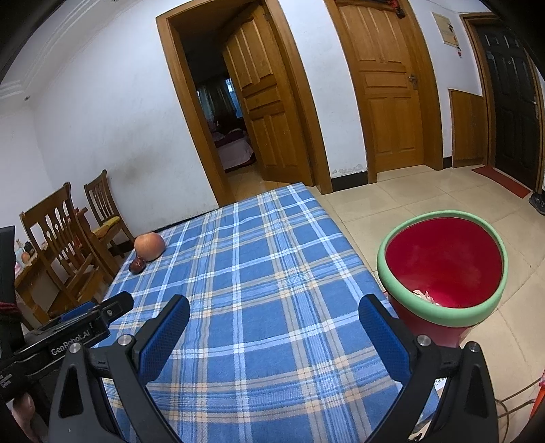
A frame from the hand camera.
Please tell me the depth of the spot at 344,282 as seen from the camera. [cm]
25.5 centimetres

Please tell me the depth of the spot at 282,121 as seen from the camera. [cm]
174.1 centimetres

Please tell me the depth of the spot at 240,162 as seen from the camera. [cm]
334.3 centimetres

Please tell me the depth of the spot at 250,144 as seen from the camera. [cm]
334.1 centimetres

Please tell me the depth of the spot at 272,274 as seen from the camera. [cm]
30.6 centimetres

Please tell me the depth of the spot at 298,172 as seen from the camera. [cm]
197.5 centimetres

